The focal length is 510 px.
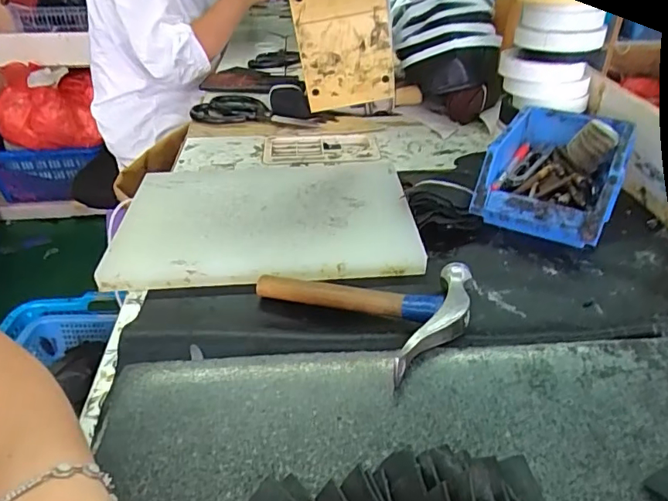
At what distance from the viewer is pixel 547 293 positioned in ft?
1.435

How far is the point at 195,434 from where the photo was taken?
0.313 m

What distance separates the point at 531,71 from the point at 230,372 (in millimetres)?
472

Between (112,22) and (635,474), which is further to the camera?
(112,22)

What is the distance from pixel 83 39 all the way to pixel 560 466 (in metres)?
1.683

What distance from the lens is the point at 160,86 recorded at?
3.327 ft

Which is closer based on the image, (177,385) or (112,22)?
(177,385)

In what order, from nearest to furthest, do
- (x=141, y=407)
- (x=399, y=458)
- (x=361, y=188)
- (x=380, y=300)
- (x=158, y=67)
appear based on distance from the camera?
(x=399, y=458)
(x=141, y=407)
(x=380, y=300)
(x=361, y=188)
(x=158, y=67)

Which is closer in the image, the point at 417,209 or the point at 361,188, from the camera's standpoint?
the point at 417,209

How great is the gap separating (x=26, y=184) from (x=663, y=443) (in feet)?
6.644

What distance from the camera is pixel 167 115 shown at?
103.3 centimetres

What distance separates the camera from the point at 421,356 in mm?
360

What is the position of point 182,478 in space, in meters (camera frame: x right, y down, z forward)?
(-0.087, 0.131, 0.290)

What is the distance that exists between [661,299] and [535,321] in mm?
113

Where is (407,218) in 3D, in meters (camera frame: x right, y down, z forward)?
(0.072, -0.031, 0.493)

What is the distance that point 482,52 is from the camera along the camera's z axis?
686 millimetres

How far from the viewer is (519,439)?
0.308 metres

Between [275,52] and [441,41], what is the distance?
0.389 meters

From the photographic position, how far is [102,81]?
114.6 centimetres

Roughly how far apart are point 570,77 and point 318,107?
33.0cm

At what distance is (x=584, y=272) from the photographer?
45.7 cm

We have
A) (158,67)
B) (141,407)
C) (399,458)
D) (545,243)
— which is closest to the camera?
(399,458)

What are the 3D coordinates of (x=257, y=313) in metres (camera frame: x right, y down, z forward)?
(-0.064, 0.052, 0.421)
